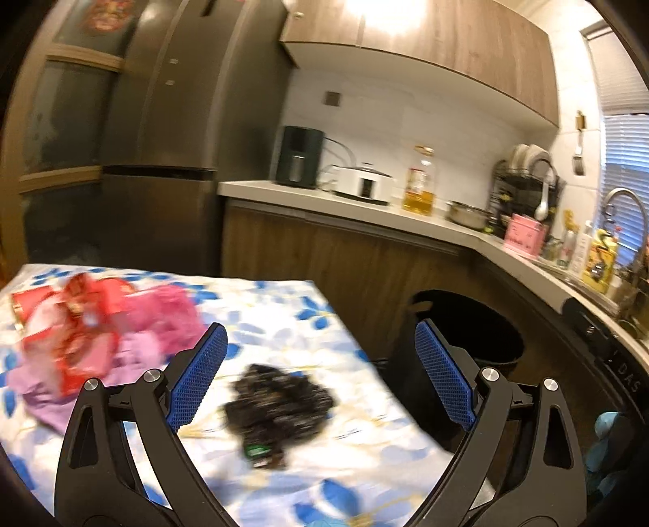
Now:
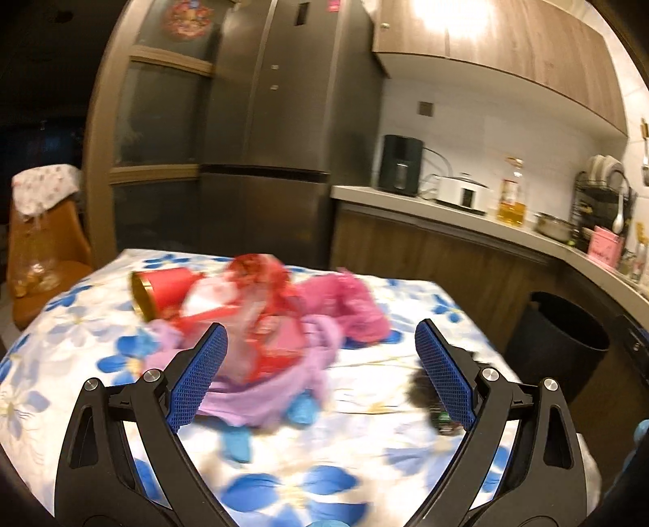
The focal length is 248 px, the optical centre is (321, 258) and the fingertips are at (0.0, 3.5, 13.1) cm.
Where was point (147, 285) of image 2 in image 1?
[17, 306]
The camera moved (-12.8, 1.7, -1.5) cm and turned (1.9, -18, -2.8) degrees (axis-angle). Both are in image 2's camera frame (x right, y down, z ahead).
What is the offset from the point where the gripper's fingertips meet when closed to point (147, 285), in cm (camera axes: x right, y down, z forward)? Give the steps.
In image 1: (17, 306)
Lens distortion: too large to triangulate
Estimated depth ≈ 23.7 cm
Right of the camera ≈ -20.5 cm
Down from the camera ≈ 3.2 cm
Offset = (right, down, depth) − fingertips = (-20.5, 3.2, 23.7) − (0.0, 3.5, 13.1) = (-20.5, -0.3, 10.6) cm
Between the fingers? no
